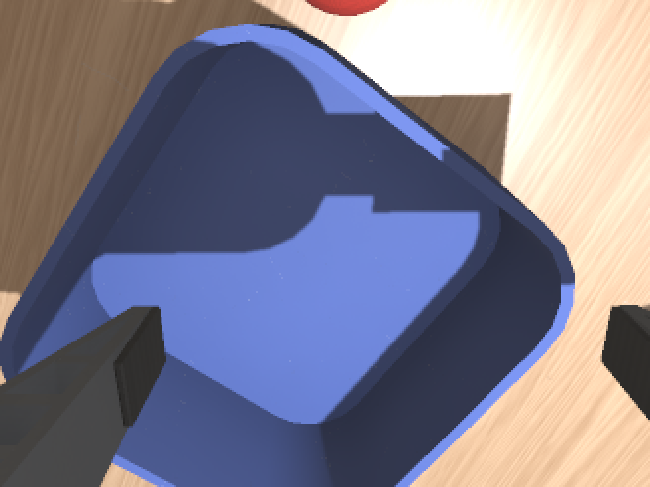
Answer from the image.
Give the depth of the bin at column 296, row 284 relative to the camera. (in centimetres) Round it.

23

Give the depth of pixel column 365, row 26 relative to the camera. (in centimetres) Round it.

20

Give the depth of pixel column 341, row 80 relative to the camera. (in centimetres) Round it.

14

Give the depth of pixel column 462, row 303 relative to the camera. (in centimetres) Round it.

22

